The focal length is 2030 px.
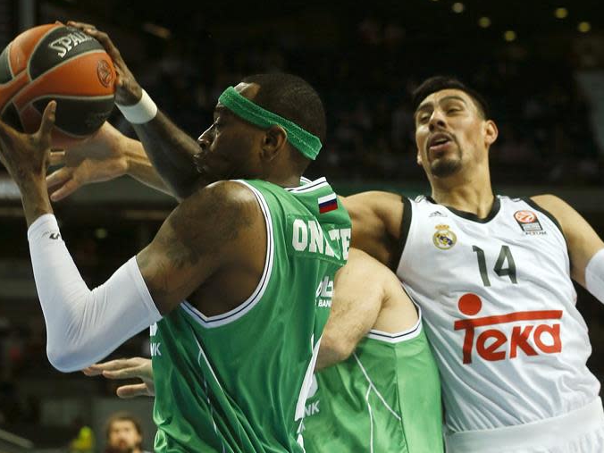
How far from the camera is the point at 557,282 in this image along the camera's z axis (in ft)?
25.8

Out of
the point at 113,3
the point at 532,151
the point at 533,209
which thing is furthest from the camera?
the point at 113,3

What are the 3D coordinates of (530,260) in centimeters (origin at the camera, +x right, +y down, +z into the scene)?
(89, 13, 789)

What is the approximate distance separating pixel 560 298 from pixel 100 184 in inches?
950

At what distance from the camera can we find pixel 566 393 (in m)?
7.60

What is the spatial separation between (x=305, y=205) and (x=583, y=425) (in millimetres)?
2648

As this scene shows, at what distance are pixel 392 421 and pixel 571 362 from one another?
1.01 metres

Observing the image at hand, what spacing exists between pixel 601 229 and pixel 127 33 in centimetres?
1200

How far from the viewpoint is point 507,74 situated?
36.3 meters

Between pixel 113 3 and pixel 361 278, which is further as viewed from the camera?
pixel 113 3

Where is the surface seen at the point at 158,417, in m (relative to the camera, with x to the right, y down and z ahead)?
(-0.36, 0.48, 5.09)

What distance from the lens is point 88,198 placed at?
3127 cm

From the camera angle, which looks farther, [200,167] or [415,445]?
[415,445]

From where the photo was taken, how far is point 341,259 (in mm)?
5610

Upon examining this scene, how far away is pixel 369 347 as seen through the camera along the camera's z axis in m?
7.11

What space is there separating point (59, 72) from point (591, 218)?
89.5ft

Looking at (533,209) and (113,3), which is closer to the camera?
(533,209)

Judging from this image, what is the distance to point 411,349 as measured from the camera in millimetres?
7325

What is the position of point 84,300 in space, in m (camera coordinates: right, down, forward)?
(-0.50, 0.17, 4.71)

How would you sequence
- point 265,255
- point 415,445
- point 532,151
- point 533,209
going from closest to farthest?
point 265,255
point 415,445
point 533,209
point 532,151

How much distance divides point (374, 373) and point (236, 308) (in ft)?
7.09

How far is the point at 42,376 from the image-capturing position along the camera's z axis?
30.7 meters

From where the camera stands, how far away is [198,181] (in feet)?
21.1
